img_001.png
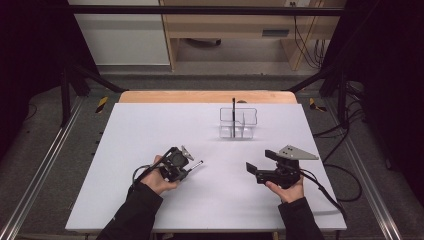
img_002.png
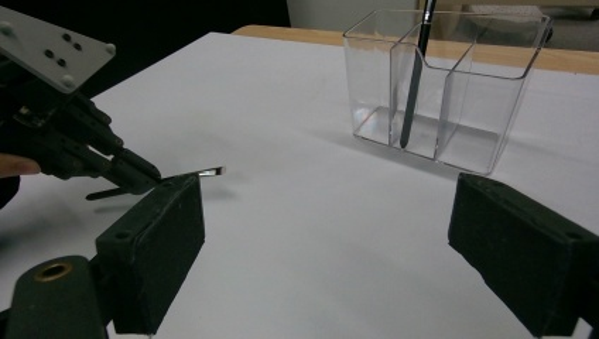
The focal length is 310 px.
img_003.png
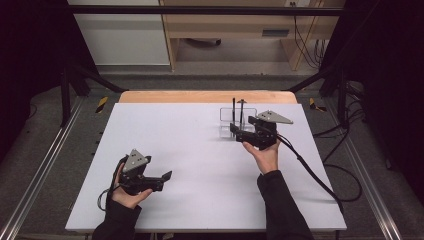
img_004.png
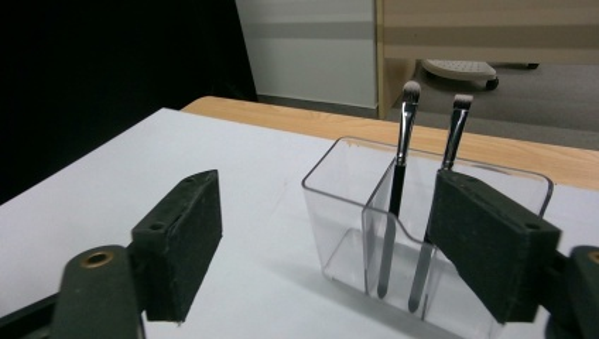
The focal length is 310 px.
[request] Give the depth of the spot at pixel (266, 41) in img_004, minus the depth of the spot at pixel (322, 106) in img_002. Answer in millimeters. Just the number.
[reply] 1246
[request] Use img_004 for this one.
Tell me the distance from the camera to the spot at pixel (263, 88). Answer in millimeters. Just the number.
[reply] 1806
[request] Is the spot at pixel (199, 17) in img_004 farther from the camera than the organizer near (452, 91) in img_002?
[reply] yes
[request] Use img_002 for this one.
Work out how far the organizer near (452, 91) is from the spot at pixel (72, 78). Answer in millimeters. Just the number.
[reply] 255
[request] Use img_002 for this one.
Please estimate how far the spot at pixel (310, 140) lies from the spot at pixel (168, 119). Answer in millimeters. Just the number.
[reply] 210
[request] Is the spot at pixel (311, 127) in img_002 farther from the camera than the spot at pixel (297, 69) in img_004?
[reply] no
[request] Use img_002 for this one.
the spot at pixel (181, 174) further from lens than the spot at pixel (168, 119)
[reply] no
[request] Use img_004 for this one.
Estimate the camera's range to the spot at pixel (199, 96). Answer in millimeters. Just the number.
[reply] 1589
